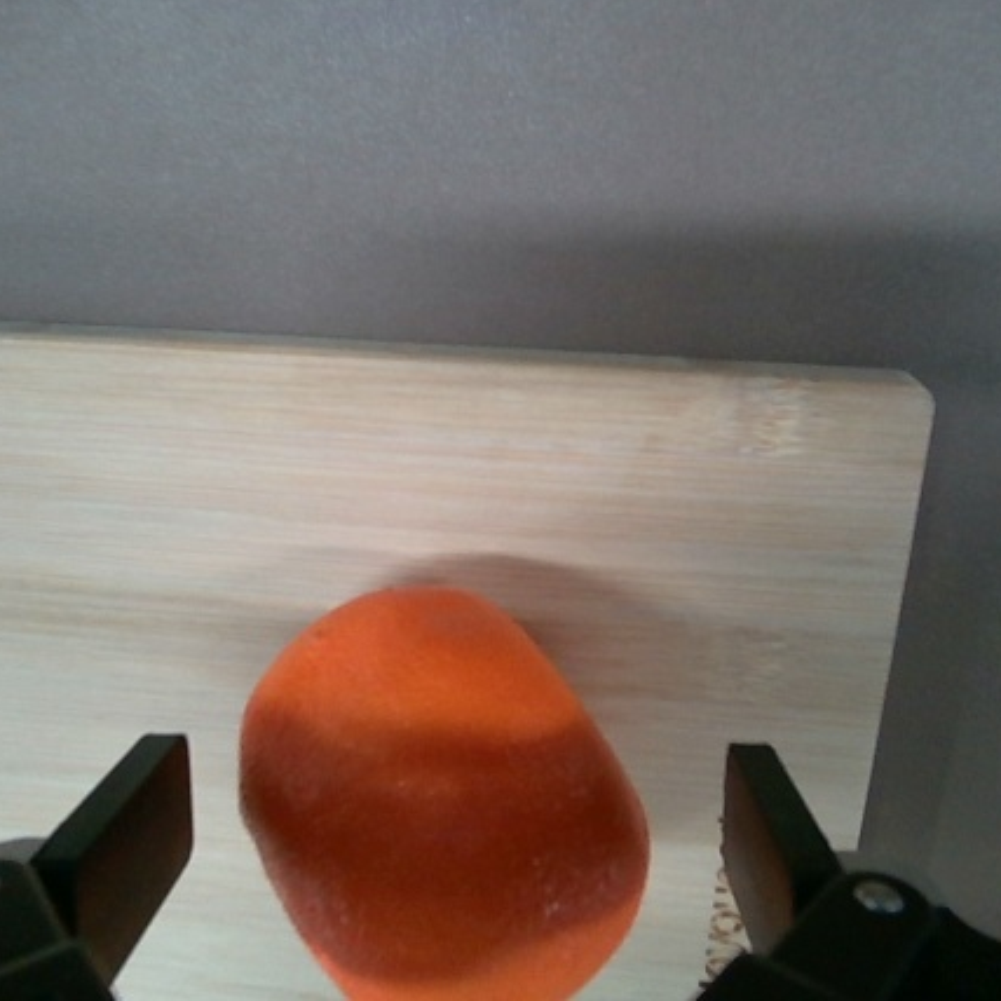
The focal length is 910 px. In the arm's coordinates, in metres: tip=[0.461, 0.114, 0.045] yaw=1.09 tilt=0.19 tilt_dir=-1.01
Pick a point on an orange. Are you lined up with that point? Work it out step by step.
Orange: pixel (444, 814)
Going straight down, the gripper lands at: (459, 791)
Gap right in the picture: about 0.002 m
Gap up in the picture: about 0.013 m (measured parallel to the ground, though from here the point appears below the landing spot)
Picture right, in the arm's axes = (cos(yaw), sin(yaw)) = (cos(1.09), sin(1.09)) = (0.462, 0.887)
Picture up, in the arm's axes = (-sin(yaw), cos(yaw)) = (-0.887, 0.462)
Move = gap right * picture right + gap up * picture up = 0.002 * (0.462, 0.887) + 0.013 * (-0.887, 0.462) = (-0.011, 0.008) m
Goal = tip + move = (0.461, 0.114) + (-0.011, 0.008) = (0.450, 0.122) m
Length of the move = sqrt((-0.011)^2 + 0.008^2) = 0.014 m
Lined up (within 0.02 m)? 0.014 < 0.02, so yes
